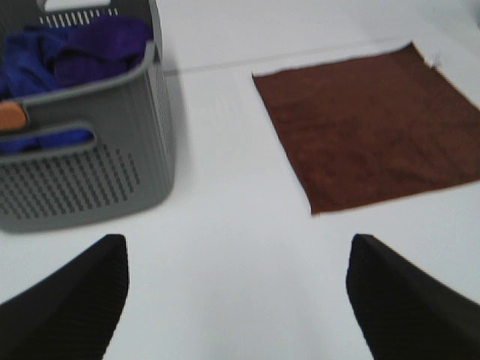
What distance along the pointing axis separates the jaws from the grey perforated basket at [118, 174]? I need it in m.
0.298 metres
I'm aiming for the grey perforated basket at [118, 174]: left or right from here?
left
